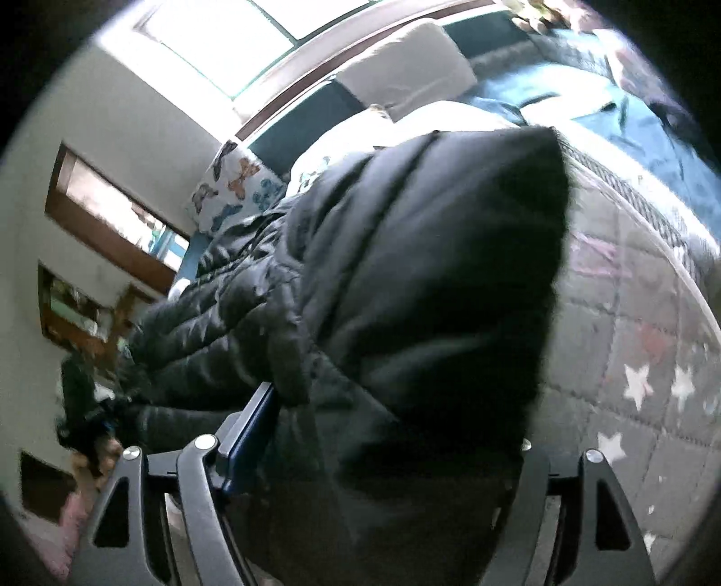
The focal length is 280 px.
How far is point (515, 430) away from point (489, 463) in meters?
0.012

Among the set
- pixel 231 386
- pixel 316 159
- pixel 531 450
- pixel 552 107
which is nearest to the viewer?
pixel 531 450

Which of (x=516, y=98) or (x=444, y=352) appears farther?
(x=516, y=98)

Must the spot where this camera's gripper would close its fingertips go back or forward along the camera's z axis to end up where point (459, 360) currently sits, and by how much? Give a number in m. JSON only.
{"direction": "back", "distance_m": 0.066}

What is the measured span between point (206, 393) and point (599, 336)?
0.222m

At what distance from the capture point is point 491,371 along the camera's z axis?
0.062 m

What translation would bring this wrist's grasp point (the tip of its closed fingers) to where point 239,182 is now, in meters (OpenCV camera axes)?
(-0.647, -0.689, 1.101)

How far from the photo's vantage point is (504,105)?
0.631m

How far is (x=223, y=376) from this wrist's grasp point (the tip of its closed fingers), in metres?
0.076

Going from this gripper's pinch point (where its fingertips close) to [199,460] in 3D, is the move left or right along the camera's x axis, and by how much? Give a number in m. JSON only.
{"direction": "left", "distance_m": 0.047}

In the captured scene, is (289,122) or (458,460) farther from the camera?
(289,122)

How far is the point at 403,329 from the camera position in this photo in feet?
0.234

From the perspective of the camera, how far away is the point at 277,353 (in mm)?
107

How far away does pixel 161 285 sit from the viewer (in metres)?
1.837

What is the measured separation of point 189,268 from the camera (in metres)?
1.213

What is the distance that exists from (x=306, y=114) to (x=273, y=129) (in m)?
0.182

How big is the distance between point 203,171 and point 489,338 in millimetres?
1706

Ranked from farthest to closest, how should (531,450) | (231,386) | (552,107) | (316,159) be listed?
(316,159) > (552,107) > (231,386) > (531,450)

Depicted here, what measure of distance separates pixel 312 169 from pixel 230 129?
34.79 inches

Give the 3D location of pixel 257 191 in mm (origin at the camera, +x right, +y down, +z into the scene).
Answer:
(-555, -609, 1282)

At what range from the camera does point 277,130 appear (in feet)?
3.692

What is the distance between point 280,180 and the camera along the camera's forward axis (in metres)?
1.277

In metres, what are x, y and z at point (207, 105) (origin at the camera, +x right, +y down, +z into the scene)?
(-0.965, -1.255, 1.168)

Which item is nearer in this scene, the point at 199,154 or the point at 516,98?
the point at 516,98

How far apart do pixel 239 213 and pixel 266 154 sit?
0.350m

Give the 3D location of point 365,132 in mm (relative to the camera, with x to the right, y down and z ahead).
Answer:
(7, -656, 886)

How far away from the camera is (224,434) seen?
7.6 cm
